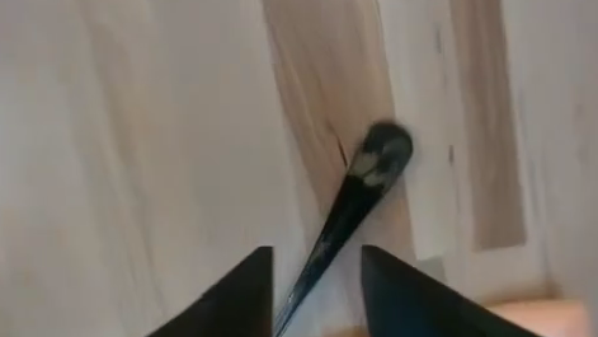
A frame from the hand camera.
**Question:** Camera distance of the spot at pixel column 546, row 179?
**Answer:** 163 mm.

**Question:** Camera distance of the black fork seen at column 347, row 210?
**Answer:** 165 mm.

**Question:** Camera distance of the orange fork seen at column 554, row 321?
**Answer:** 158 mm.

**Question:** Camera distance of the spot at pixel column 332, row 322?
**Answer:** 172 mm.

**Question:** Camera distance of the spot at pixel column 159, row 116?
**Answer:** 168 mm.

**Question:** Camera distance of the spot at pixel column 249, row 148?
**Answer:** 167 mm.

